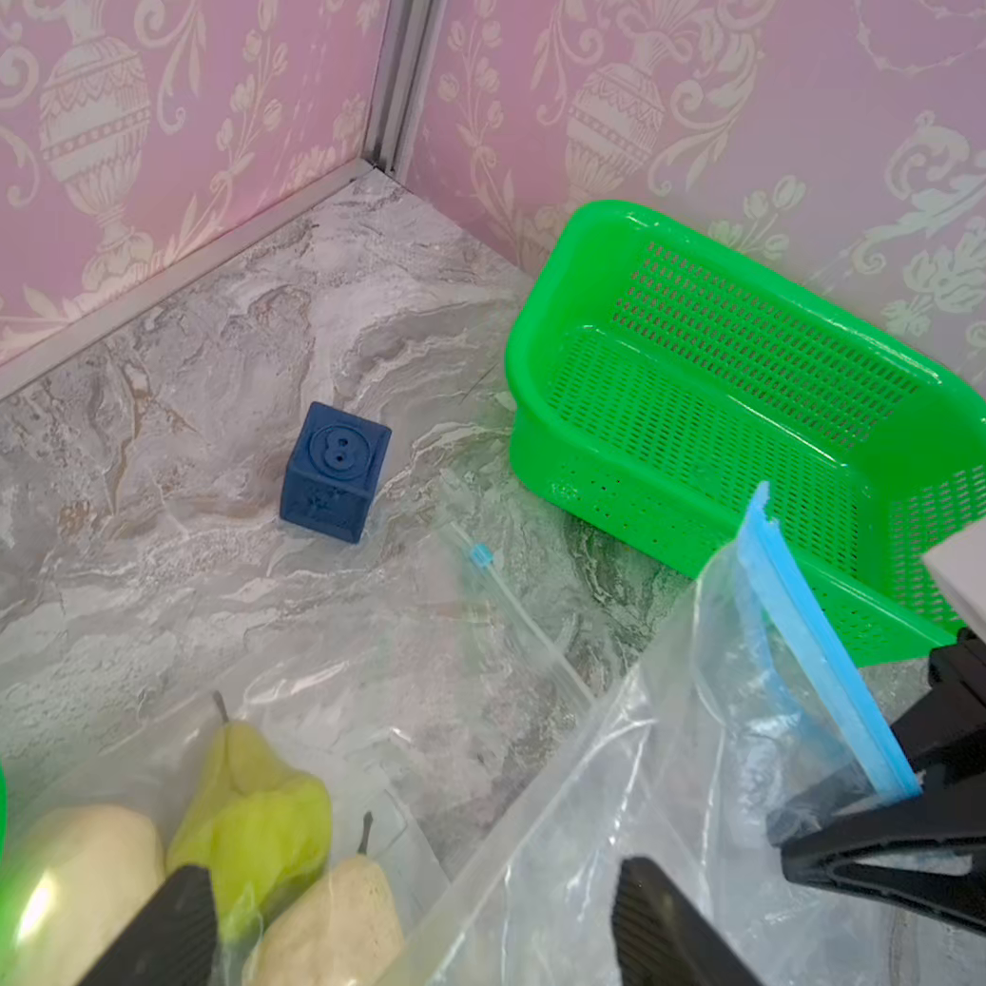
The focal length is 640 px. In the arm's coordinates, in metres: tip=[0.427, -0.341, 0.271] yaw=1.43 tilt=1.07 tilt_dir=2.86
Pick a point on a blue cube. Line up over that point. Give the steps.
Blue cube: pixel (335, 472)
Where the gripper would land: (297, 943)
Error right in the image ≈ -0.001 m
Error up in the image ≈ 0.225 m
Image right, in the arm's axes = (cos(yaw), sin(yaw)) = (cos(1.43), sin(1.43)) = (0.140, 0.990)
Image up, in the arm's axes = (-sin(yaw), cos(yaw)) = (-0.990, 0.140)
Move = error right · image right + error up · image up = -0.001 · (0.140, 0.990) + 0.225 · (-0.990, 0.140) = (-0.223, 0.031) m
Goal = tip + move = (0.427, -0.341) + (-0.223, 0.031) = (0.204, -0.310) m
Length of the move = √((-0.223)² + 0.031²) = 0.225 m
Lined up before moving (within 0.02 m)? 0.225 ≥ 0.02, so no
